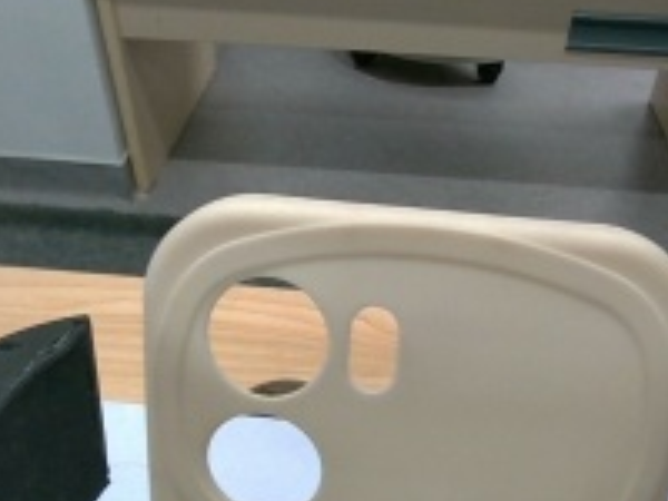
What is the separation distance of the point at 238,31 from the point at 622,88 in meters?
1.124

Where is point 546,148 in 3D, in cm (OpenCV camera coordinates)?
(49.4, -23.5, 168.5)

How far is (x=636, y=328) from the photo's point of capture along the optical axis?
98 millimetres

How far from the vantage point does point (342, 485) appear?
0.110 metres

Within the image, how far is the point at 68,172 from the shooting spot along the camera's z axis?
1.511 m

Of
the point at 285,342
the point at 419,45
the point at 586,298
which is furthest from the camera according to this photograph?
the point at 419,45

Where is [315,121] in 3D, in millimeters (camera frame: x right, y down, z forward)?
(-42, -308, 1780)

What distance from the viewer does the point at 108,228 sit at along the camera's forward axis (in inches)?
57.26

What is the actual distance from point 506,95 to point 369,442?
1.887 meters

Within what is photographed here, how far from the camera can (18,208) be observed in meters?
1.508

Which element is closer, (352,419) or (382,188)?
(352,419)

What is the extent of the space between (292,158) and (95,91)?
0.450 meters

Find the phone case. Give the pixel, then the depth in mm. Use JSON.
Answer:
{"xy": [415, 435], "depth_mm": 106}

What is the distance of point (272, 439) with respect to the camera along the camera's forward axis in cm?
26.8

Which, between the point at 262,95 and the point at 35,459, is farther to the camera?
the point at 262,95

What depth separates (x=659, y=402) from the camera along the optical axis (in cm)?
10.0

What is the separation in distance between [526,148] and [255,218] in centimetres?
166.2

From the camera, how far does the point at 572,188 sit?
5.100 ft
